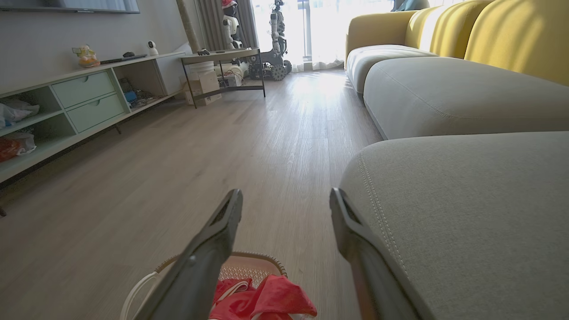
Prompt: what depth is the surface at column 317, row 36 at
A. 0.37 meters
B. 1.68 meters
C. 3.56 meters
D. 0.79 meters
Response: C

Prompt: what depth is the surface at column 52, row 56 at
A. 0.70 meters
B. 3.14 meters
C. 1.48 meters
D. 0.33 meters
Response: C

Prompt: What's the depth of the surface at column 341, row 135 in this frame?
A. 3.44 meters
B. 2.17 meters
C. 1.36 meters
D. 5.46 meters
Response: C

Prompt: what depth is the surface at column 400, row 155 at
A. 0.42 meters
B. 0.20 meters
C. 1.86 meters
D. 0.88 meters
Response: A

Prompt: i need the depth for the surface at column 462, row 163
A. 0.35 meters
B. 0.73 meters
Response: A

